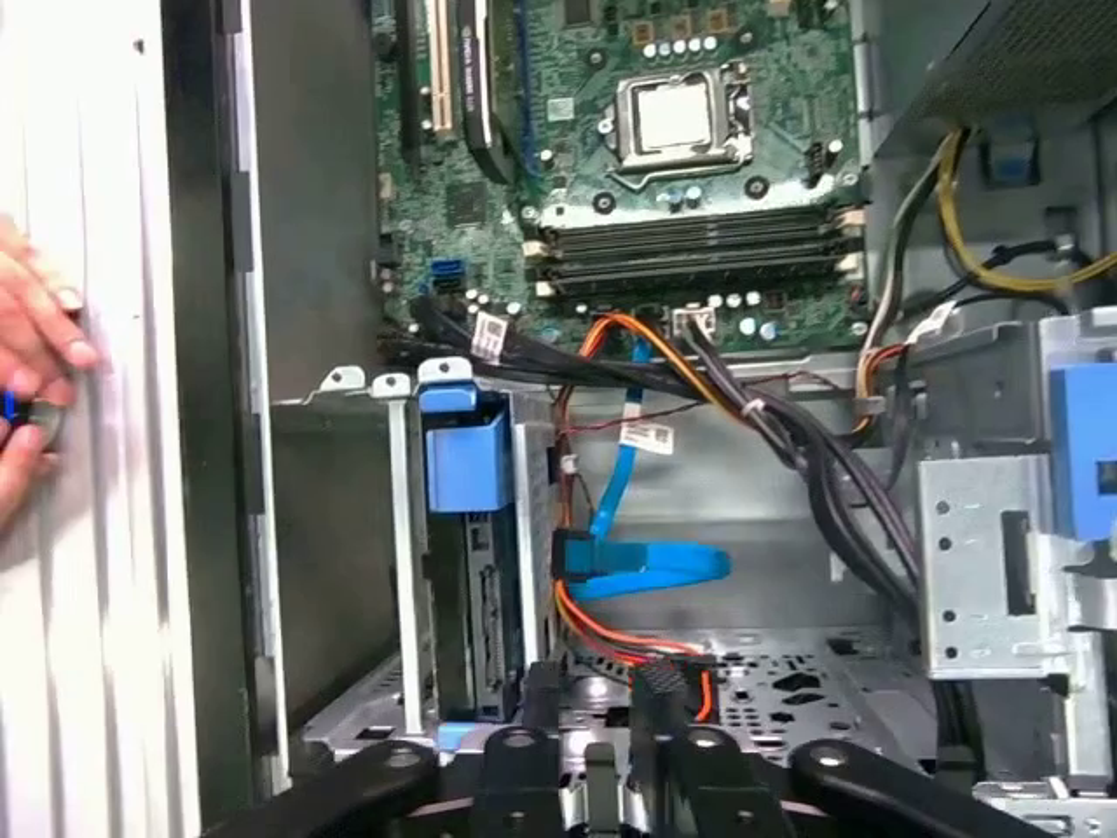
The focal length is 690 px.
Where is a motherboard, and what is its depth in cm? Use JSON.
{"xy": [650, 157], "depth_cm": 34.5}
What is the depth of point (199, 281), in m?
0.213
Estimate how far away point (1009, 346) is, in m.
0.205
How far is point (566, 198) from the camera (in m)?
0.356
